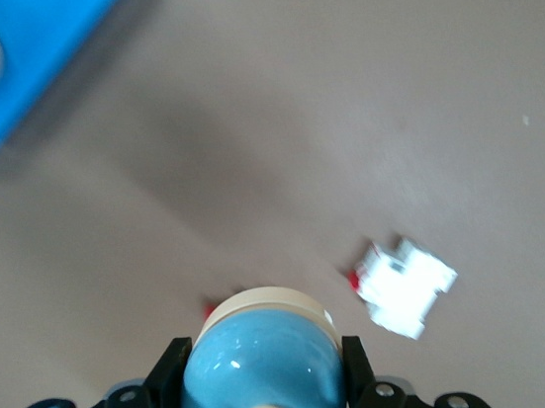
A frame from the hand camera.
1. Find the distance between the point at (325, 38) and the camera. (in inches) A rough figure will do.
13 in
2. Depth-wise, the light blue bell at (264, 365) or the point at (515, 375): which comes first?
The light blue bell at (264, 365)
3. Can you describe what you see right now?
I see a glossy light blue rounded object with a cream rim between my black gripper fingers, a small white object with a red part on a plain greyish-beige surface, and the corner of something bright blue at the top left.
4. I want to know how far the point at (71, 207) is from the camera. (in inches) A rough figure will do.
15 in
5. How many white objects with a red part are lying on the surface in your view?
Just one.
